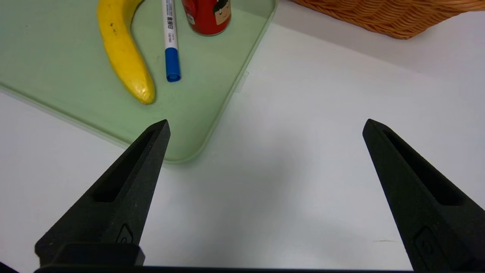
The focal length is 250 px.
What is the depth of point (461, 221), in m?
0.065
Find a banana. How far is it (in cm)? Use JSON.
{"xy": [133, 66], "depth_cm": 26.0}
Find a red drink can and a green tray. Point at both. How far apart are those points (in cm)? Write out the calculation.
Red drink can: at (207, 12), depth ≈ 27.6 cm
Green tray: at (56, 71), depth ≈ 29.5 cm
Difference across the image ≈ 19.6 cm
Depth difference = 29.5 − 27.6 = 1.9 cm
Straight-line distance = √(difference across the image² + depth difference²) = √(19.6² + 1.9²) = 19.7 cm
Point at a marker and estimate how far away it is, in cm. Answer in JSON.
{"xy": [172, 65], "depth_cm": 28.2}
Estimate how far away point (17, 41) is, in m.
0.309
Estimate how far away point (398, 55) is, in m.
0.307
